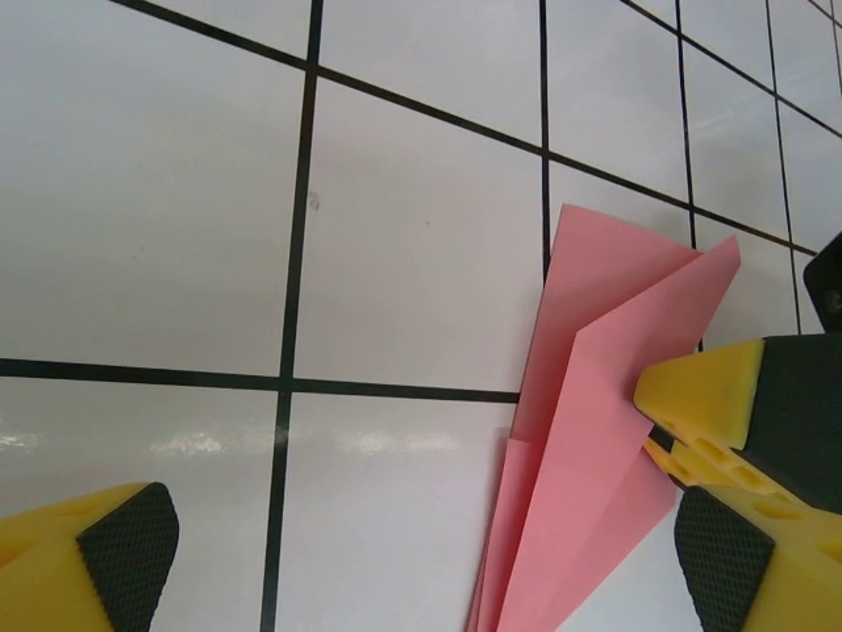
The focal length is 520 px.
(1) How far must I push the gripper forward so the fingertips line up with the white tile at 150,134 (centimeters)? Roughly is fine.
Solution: 8 cm
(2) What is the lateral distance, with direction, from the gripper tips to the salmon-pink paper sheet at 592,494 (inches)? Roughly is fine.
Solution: 2 in to the right
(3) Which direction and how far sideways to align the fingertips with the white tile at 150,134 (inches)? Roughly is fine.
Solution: 3 in to the left
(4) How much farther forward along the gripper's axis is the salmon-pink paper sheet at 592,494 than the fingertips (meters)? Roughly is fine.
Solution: 0.06 m
